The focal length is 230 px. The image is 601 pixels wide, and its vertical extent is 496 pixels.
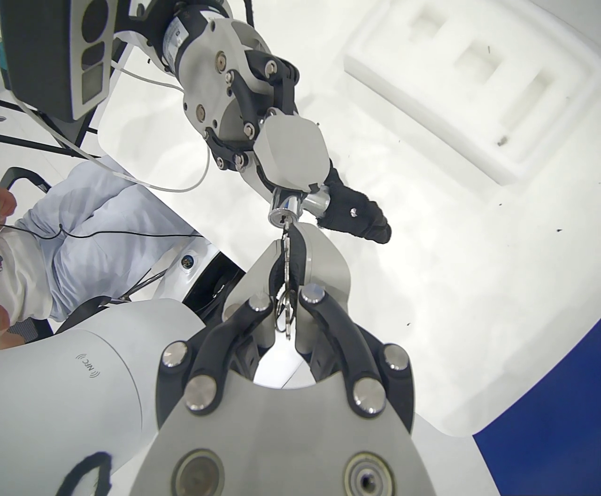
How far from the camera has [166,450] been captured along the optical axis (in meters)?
0.046

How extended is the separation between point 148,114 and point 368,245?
0.524 metres

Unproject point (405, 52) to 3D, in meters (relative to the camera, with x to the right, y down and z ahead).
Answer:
(0.161, -0.270, 0.303)

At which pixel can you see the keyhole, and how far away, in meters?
(281, 217), 0.135 meters

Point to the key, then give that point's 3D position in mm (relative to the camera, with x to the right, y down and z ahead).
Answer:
(286, 246), at (-4, 4, 116)

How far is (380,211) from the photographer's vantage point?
178 millimetres

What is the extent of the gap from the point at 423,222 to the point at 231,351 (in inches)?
14.30

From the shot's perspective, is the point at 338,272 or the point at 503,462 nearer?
the point at 338,272

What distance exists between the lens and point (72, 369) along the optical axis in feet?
0.803

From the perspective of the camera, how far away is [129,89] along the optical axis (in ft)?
1.542

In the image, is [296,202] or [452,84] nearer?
[296,202]

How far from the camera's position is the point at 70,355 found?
256mm

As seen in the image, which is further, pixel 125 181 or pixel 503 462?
pixel 125 181

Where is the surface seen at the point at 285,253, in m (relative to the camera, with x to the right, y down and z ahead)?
(-0.005, 0.007, 0.115)

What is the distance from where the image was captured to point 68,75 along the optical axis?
0.088 m

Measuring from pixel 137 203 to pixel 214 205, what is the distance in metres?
0.307

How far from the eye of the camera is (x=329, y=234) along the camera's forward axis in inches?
15.31

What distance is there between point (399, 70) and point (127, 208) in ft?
2.231

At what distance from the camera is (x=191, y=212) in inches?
17.93
